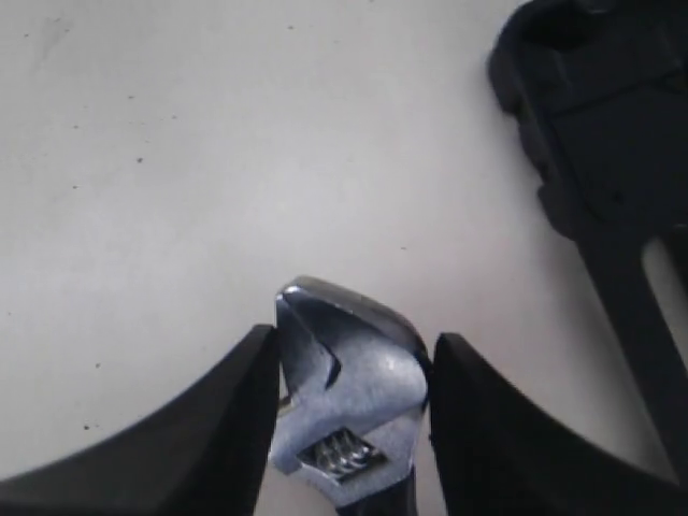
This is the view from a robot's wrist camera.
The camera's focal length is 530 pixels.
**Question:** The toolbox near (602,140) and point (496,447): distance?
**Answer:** 13.9 cm

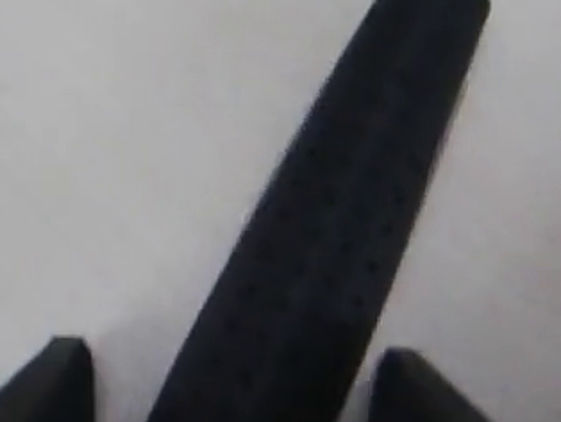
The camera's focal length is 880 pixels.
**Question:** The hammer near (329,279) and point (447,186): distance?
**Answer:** 3.3 cm

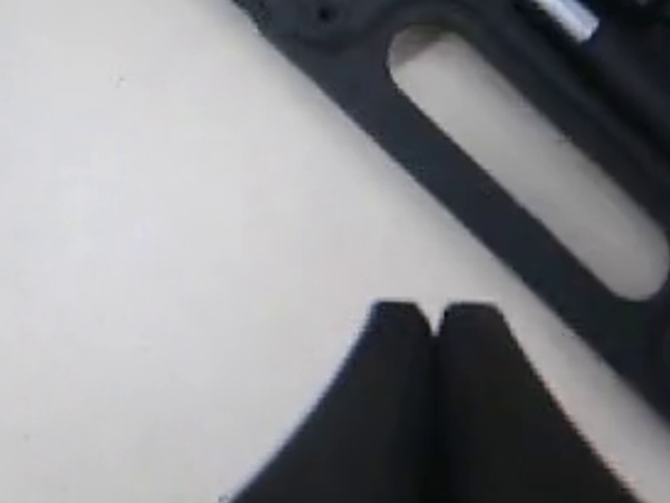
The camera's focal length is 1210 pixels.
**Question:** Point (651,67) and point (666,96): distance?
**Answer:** 0.9 cm

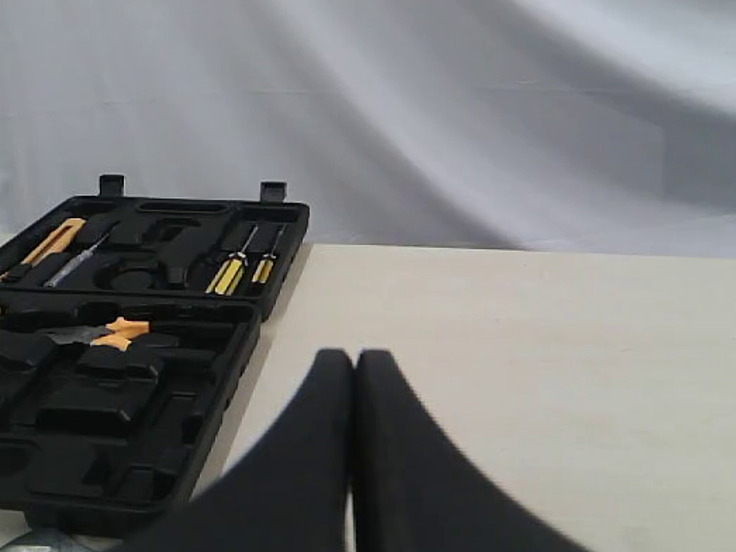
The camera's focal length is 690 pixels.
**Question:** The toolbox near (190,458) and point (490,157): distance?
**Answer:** 77.7 cm

